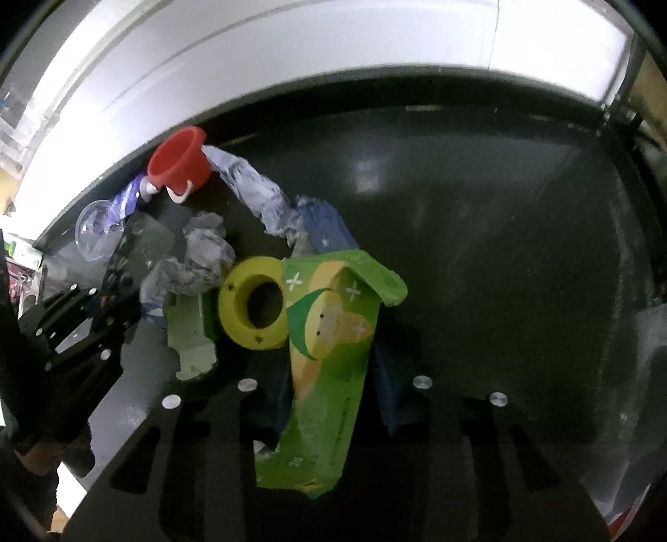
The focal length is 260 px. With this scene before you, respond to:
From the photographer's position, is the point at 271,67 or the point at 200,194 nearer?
the point at 271,67

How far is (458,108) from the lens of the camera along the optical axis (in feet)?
0.611

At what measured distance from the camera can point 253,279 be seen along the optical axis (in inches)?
5.70

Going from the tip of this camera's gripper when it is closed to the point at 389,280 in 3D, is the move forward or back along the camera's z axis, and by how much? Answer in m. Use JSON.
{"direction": "back", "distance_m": 0.022}

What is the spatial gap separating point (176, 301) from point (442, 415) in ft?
0.494

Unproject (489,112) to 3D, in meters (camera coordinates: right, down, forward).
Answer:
(0.152, -0.159, 0.182)

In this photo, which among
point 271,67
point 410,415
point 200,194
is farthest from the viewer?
point 200,194

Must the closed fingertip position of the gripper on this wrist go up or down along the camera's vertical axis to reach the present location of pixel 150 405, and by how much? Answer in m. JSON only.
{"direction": "down", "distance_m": 0.079}

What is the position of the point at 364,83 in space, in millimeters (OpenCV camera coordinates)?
(24, -159, 172)

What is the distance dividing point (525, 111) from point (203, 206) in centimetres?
33.7

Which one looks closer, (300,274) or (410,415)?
(410,415)

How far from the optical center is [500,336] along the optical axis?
0.133 metres

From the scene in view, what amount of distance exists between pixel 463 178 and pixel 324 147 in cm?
11.6

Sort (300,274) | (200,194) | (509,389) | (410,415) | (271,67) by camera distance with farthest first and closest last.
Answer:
(200,194) → (271,67) → (509,389) → (300,274) → (410,415)

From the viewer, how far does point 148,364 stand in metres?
0.169

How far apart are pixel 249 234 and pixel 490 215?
17.8cm

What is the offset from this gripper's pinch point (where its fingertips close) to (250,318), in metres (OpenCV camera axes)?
(-0.053, -0.009, 0.020)

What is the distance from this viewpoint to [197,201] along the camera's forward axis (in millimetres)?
206

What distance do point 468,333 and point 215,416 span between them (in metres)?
0.140

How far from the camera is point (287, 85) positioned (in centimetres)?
17.6

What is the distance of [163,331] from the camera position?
176 millimetres

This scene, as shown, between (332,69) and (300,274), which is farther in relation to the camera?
(332,69)

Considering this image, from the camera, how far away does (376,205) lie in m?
0.173

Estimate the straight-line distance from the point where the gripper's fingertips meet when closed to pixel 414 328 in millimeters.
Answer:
49

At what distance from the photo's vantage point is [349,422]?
10.0 cm

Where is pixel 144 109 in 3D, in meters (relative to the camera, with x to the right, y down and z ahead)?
(-0.193, -0.165, 0.163)

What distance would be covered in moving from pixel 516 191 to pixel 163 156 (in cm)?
31.0
